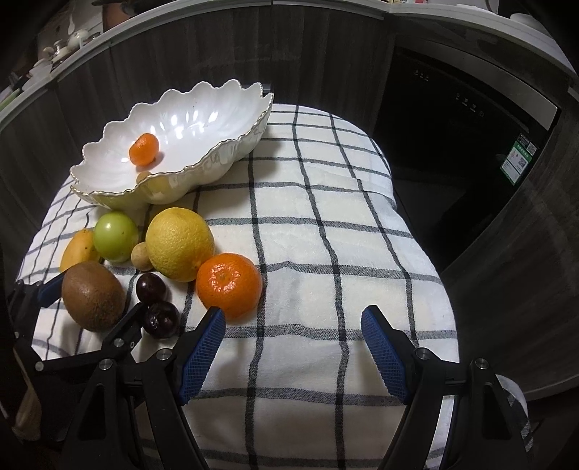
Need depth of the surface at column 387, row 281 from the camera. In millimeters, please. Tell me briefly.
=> 175 mm.
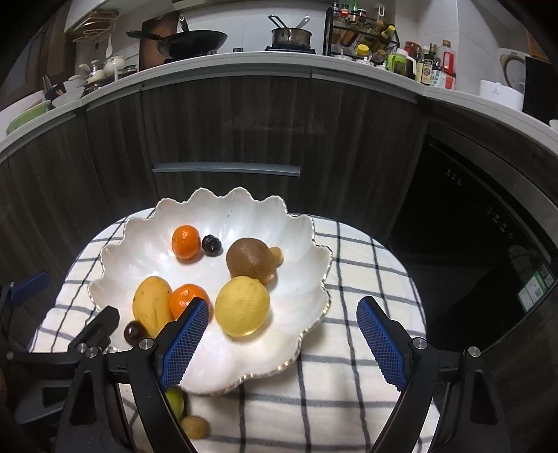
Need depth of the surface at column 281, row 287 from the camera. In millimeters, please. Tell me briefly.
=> 265 mm.
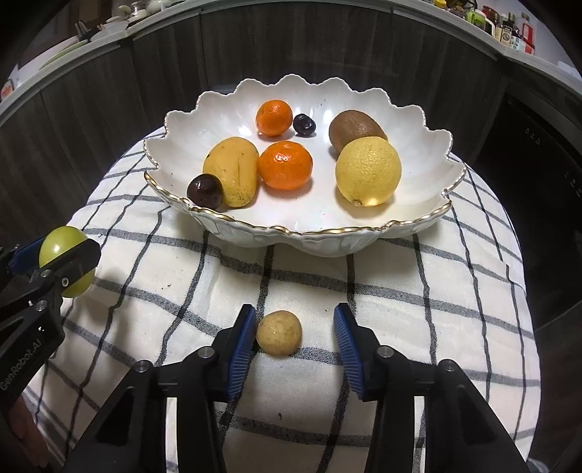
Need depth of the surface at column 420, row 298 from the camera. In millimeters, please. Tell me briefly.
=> 146 mm.
